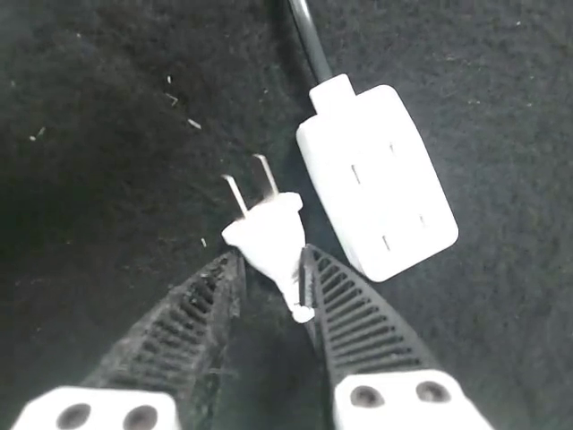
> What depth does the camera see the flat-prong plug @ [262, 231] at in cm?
11.1 centimeters.
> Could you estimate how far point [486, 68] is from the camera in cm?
12.6 centimeters.
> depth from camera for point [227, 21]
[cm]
11.6 centimeters.
